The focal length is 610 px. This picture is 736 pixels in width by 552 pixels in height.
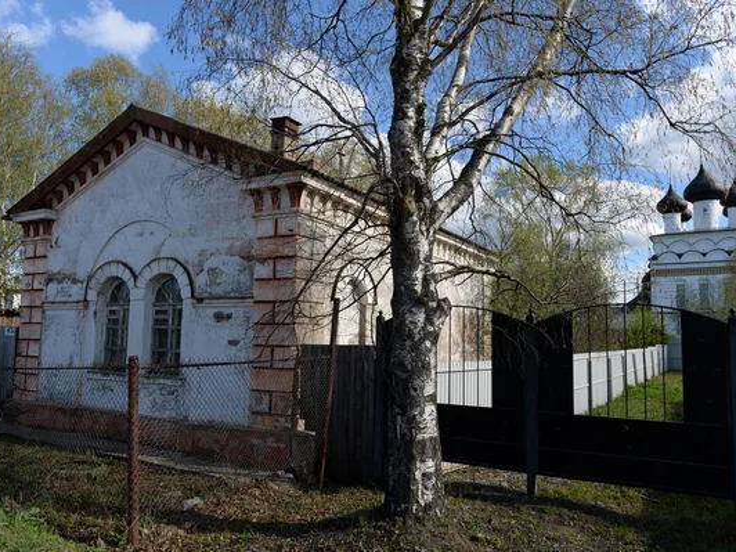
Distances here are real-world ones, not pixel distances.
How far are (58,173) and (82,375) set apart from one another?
4.04 metres

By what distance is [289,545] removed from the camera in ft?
18.7

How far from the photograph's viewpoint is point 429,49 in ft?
21.8

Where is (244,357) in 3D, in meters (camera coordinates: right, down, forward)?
(-1.92, 1.26, 9.51)

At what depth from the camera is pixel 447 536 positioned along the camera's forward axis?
5458mm

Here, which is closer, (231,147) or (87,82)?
(231,147)

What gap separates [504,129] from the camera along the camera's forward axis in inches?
283

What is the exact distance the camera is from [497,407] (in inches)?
299

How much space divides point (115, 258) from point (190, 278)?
216cm

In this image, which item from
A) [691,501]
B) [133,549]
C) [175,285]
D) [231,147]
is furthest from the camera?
[175,285]

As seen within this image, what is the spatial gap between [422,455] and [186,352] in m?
5.68

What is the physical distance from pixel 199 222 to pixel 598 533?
745cm

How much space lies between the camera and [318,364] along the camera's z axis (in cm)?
872

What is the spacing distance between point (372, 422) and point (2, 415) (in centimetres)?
903

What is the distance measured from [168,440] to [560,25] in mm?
8364

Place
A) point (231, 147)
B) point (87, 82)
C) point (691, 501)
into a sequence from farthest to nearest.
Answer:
point (87, 82) > point (231, 147) > point (691, 501)

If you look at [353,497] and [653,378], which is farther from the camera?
[653,378]

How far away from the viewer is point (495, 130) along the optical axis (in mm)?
7118

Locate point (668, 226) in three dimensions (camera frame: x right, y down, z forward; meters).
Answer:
(20.88, -3.46, 42.14)

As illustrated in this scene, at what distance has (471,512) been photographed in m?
6.31

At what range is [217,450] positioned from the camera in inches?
370

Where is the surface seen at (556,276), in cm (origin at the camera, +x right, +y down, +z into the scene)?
(560, 0, 1805)
